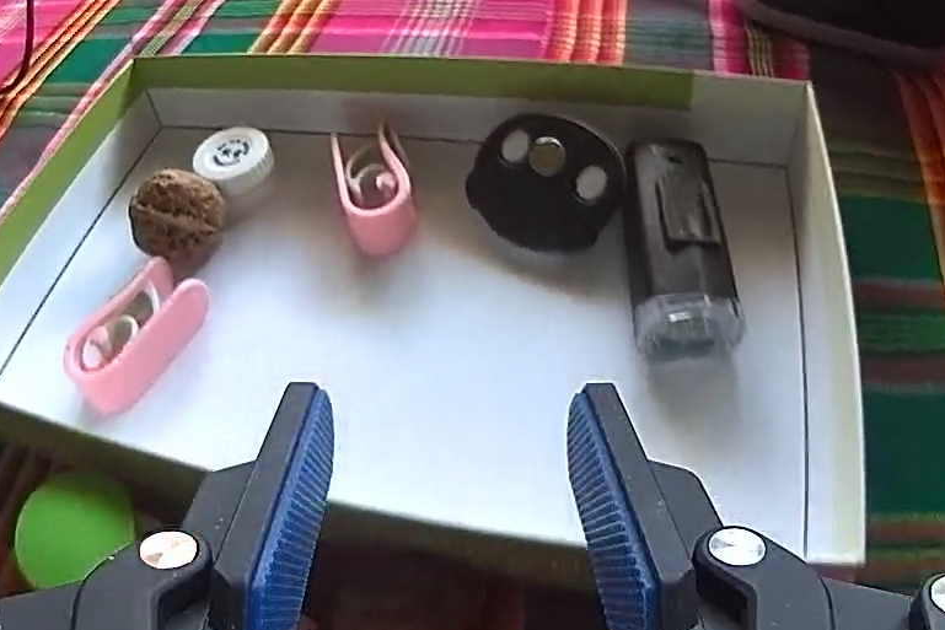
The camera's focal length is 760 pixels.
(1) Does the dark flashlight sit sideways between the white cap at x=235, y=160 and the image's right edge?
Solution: Yes.
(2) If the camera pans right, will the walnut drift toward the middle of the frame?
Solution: No.
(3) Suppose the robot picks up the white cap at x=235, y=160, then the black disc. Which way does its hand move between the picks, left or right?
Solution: Right.
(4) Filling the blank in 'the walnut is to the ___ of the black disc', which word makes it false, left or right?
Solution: Right.
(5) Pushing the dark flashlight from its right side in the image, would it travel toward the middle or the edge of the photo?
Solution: The middle.
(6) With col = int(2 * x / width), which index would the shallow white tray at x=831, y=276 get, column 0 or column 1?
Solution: Column 1.
